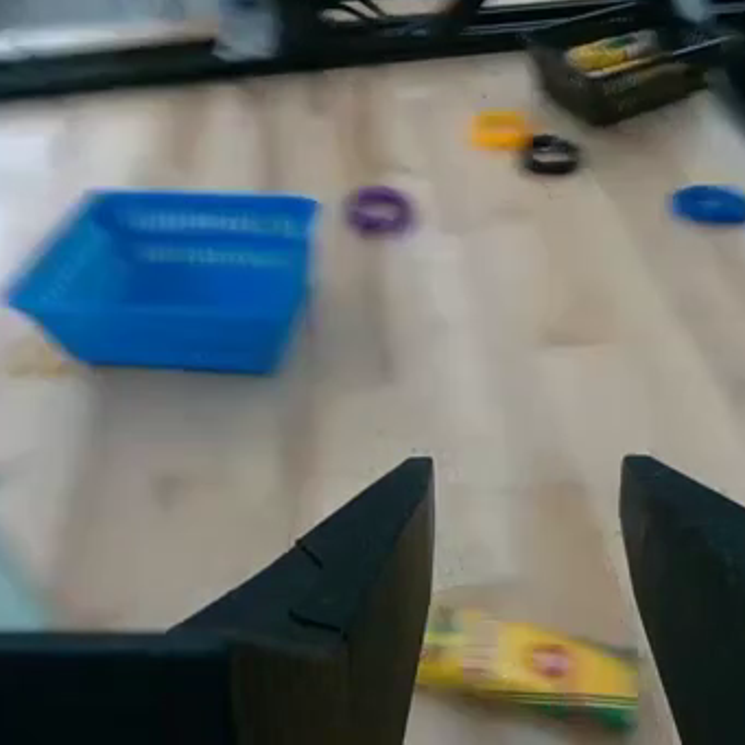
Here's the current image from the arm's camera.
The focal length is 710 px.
Straight-line range from the fingertips to the yellow Crayola crayon pack: 19.2 cm.
